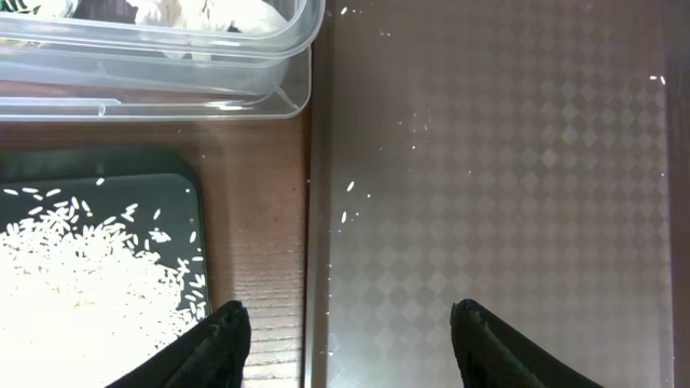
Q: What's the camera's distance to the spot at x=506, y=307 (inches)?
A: 9.6 inches
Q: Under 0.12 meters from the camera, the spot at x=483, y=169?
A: no
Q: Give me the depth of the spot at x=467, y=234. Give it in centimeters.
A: 24.1 centimeters
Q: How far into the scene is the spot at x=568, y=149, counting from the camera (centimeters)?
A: 26.1 centimeters
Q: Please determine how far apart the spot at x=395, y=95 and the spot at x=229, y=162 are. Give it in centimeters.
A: 11.6 centimeters
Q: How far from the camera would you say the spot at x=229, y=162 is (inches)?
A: 8.4 inches
